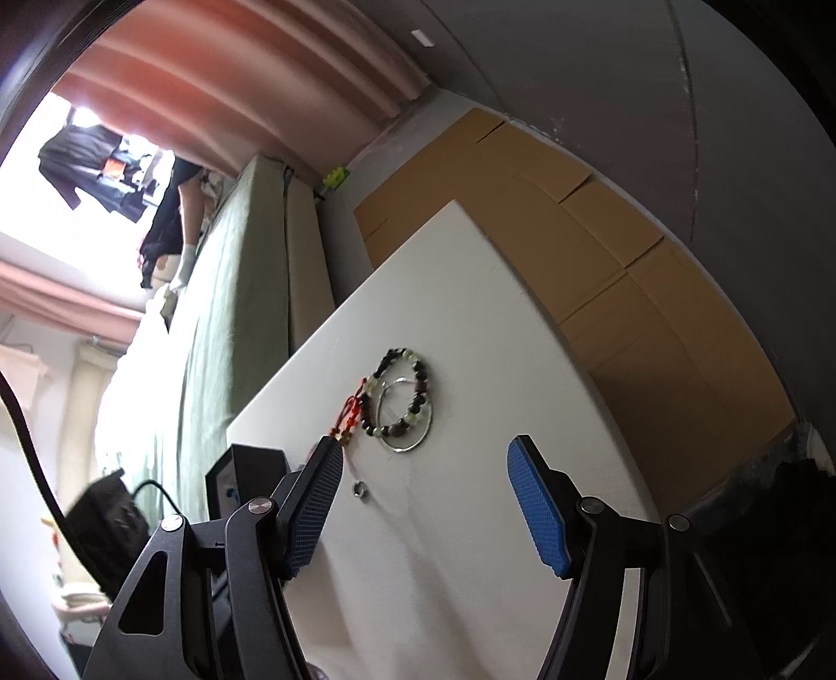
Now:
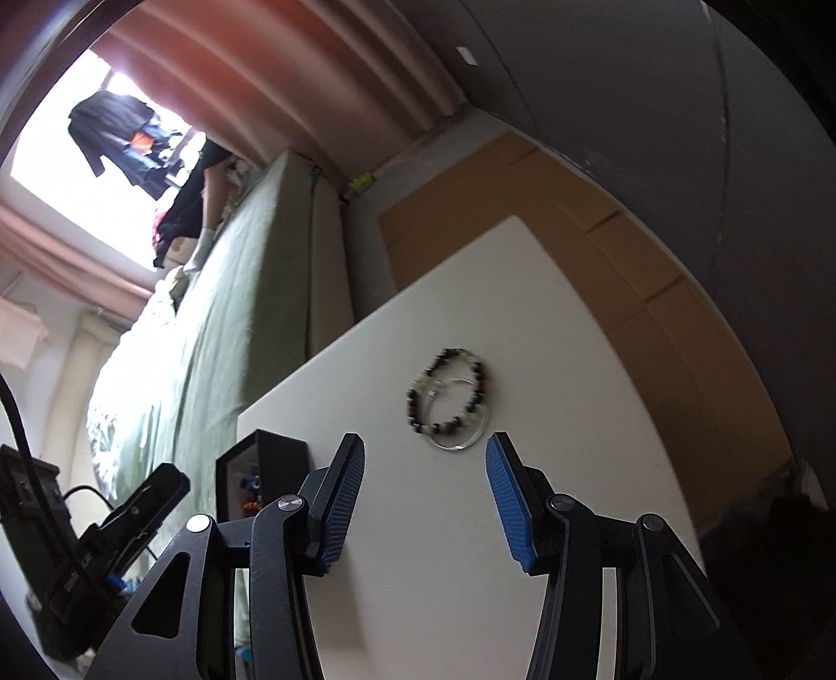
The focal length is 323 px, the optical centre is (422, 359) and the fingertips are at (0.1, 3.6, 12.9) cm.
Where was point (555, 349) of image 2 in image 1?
[493, 340]
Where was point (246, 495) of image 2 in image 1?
[233, 503]
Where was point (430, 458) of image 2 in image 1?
[385, 460]
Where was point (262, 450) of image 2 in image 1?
[238, 464]
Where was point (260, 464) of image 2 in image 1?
[237, 478]
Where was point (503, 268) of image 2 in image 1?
[439, 257]
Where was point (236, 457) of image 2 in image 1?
[222, 471]
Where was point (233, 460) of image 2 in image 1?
[220, 473]
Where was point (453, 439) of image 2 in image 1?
[403, 441]
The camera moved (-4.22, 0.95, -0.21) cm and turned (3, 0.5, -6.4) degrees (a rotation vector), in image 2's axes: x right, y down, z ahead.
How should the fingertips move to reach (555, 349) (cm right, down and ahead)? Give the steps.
Same point in image 1: (493, 340)
Lens distortion: too large to triangulate
Depth ≈ 18.8 cm
Right of the camera ≈ 8.2 cm
Down from the camera ≈ -0.6 cm
Offset = (right, down, depth) − fingertips = (8.2, -0.6, 18.8) − (0.1, 3.6, 12.9) = (8.1, -4.2, 5.9) cm
Between the fingers? no
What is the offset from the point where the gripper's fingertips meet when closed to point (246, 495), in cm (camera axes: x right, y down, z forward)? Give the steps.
Same point in image 1: (233, 503)
Lens distortion: too large to triangulate
Depth ≈ 27.1 cm
Right of the camera ≈ -17.9 cm
Down from the camera ≈ 13.8 cm
Offset = (right, down, depth) − fingertips = (-17.9, 13.8, 27.1) − (0.1, 3.6, 12.9) = (-18.0, 10.2, 14.2) cm
Between the fingers? no
